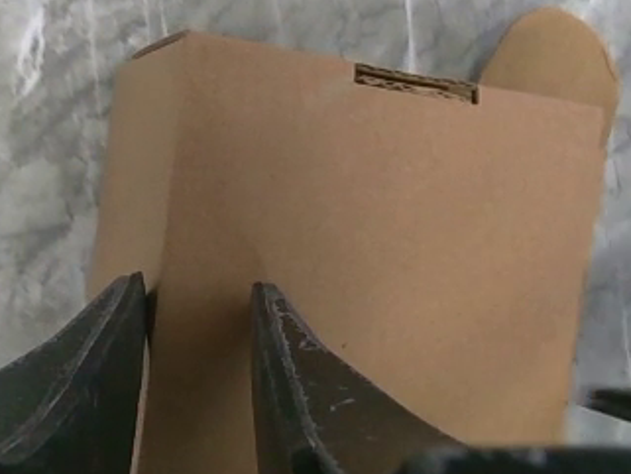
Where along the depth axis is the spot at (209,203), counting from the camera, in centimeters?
14.5
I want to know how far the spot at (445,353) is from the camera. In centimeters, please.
16.8
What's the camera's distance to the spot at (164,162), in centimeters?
14.6
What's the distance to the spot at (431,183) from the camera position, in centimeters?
16.3
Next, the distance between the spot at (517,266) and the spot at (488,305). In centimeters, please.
1.1
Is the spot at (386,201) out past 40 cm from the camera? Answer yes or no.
No.
